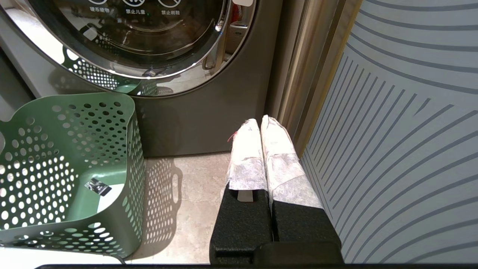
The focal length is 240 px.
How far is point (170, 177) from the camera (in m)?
0.84
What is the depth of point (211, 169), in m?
0.88
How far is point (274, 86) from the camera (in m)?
0.76
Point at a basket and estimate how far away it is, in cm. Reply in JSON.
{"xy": [67, 168], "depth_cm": 74.1}
